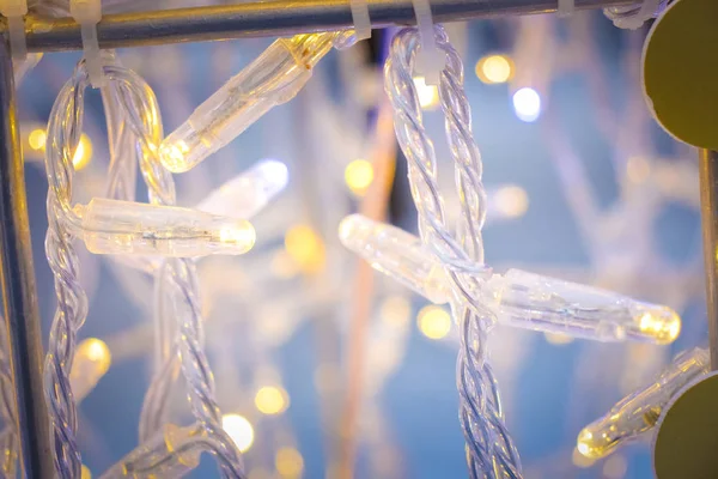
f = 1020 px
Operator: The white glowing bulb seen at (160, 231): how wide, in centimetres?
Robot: 0.9 centimetres.
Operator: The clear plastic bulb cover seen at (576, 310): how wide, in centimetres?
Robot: 0.9 centimetres.
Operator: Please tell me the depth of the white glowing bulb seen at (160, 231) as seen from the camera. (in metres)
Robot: 0.186 metres.
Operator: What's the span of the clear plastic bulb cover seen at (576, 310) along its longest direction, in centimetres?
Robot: 3.7 centimetres.
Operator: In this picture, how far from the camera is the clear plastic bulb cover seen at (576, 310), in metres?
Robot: 0.186 metres.
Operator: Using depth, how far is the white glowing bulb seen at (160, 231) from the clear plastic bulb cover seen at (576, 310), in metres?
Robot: 0.077 metres.
